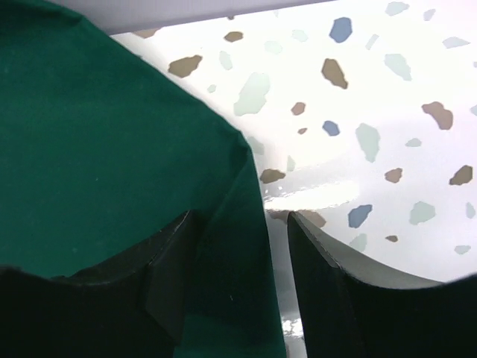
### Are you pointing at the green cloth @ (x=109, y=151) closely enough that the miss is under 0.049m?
No

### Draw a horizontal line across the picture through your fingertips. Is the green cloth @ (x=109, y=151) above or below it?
Above

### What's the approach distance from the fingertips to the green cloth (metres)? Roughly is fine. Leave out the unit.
0.03

